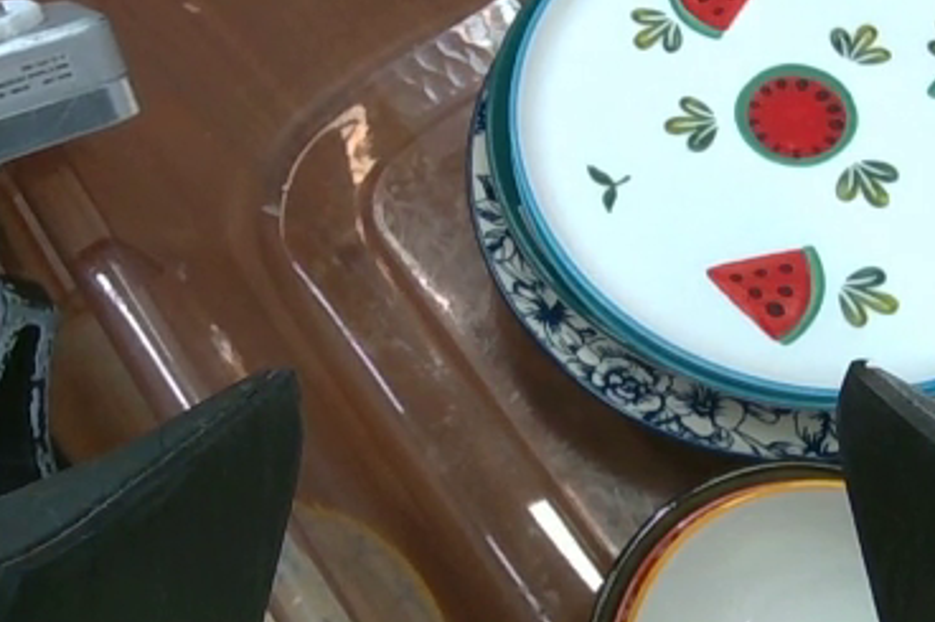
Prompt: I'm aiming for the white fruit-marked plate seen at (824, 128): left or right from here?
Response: right

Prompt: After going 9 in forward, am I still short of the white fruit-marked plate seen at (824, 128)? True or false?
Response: False

